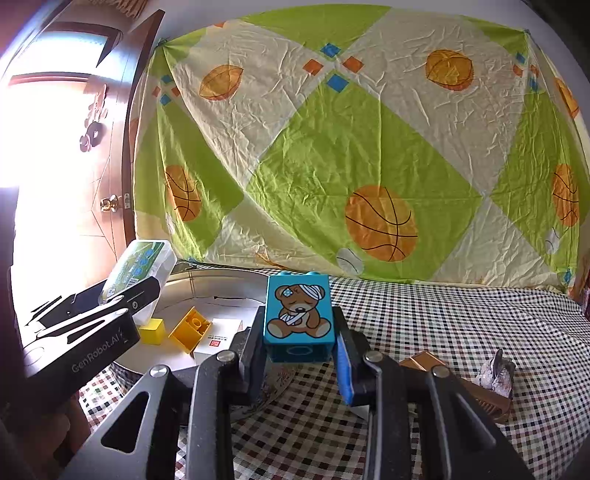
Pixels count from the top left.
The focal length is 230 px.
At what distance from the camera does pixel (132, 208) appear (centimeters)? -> 64.7
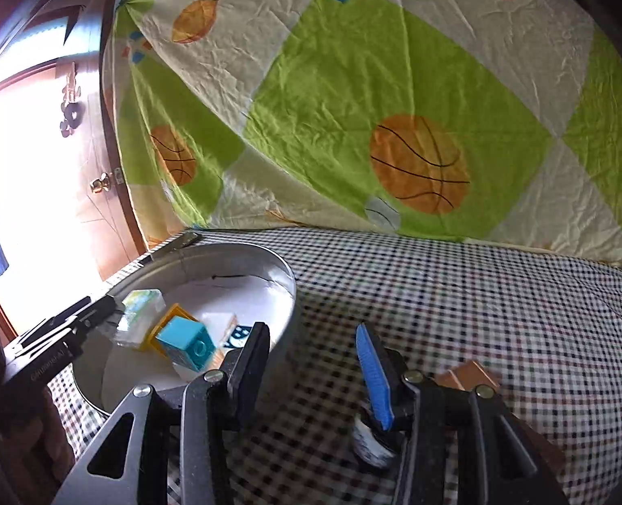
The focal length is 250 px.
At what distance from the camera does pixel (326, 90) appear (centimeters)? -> 32.0
